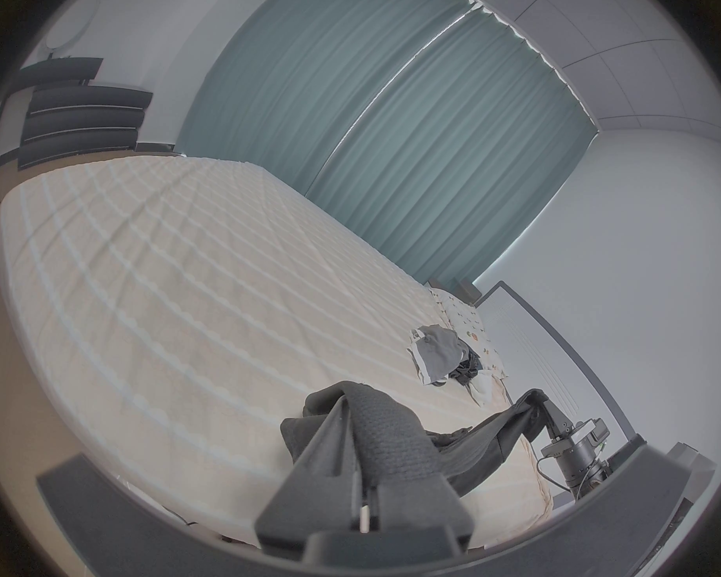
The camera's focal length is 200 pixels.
The additional distance from the camera to the spot at pixel (330, 126), beyond the spot at pixel (504, 338), is 21.7 cm.
Relative to the camera, the spot at pixel (448, 134) sits at a depth of 129.0 cm.
The spot at pixel (352, 299) has a depth from the camera of 67.4 cm.
The spot at pixel (472, 311) and the spot at pixel (504, 338) sit about 35.1 cm from each other.
